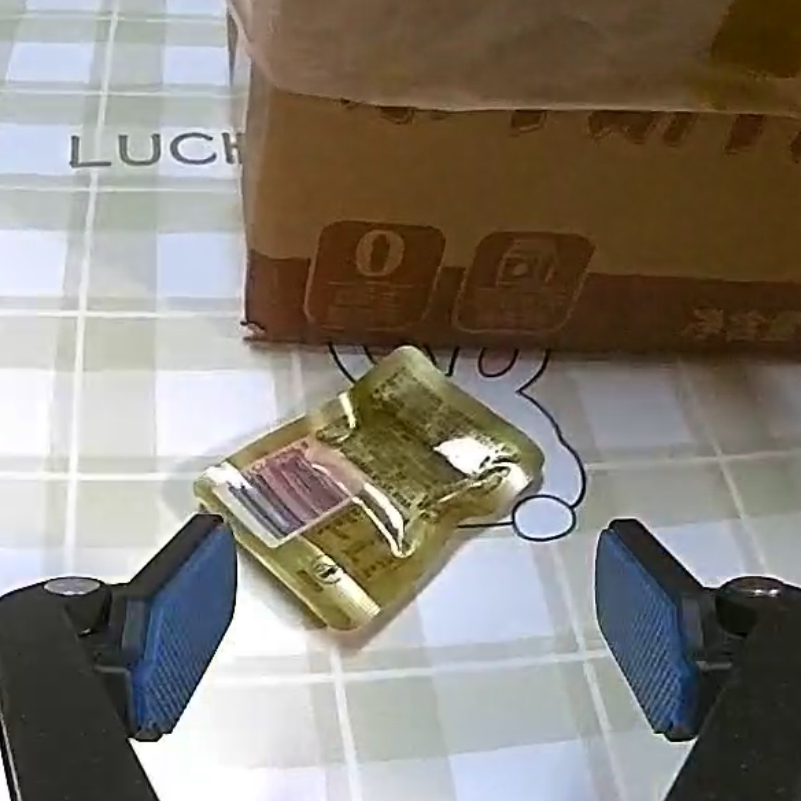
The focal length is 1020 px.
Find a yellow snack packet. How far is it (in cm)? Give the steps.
Pixel: (360, 493)
Endpoints: (314, 409), (441, 558)
Size in the image = sqrt((441 - 314)^2 + (558 - 409)^2) = 196 px
Physical size: about 5.2 cm
Distance from the camera = focal length * physical size / size in the image = 1020 * 5.2 / 196 = 27.1 cm
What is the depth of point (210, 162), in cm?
34.6
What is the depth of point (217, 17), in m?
0.418
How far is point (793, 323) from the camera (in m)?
0.308
